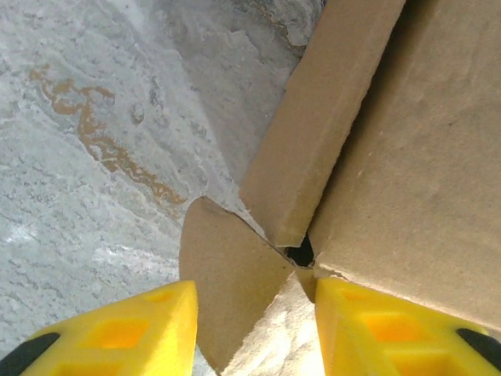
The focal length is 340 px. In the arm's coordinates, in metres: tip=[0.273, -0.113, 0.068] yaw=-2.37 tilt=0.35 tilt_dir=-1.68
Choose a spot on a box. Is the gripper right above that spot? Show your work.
Box: at (411, 220)
Spot straight below the gripper: (254, 297)
Error right in the image ~ 0.048 m
Error up in the image ~ 0.019 m
Image right, in the arm's axes = (cos(yaw), sin(yaw)) = (cos(-2.37), sin(-2.37)) = (-0.717, -0.697)
Image up, in the arm's axes = (-sin(yaw), cos(yaw)) = (0.697, -0.717)
Move = error right * image right + error up * image up = 0.048 * (-0.717, -0.697) + 0.019 * (0.697, -0.717) = (-0.021, -0.047) m
Target = tip + move = (0.273, -0.113) + (-0.021, -0.047) = (0.252, -0.160) m
Length of the move = sqrt((-0.021)**2 + (-0.047)**2) = 0.051 m
Lined up (within 0.02 m)? 0.051 >= 0.02, so no
